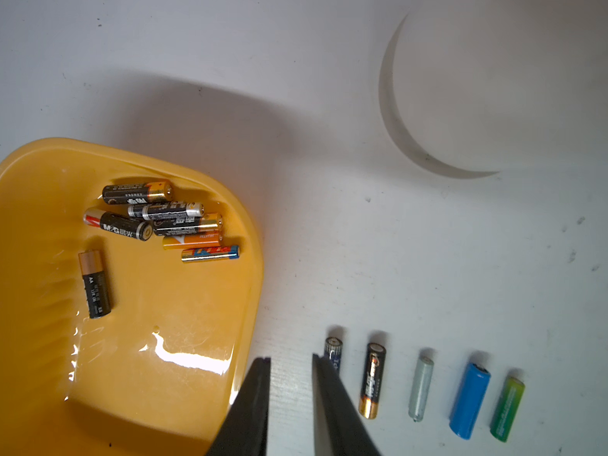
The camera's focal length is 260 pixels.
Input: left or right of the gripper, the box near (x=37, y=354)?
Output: Left.
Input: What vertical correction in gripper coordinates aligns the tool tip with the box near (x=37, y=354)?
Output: 77 mm down.
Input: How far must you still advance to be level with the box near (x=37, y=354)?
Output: Approx. 66 mm.
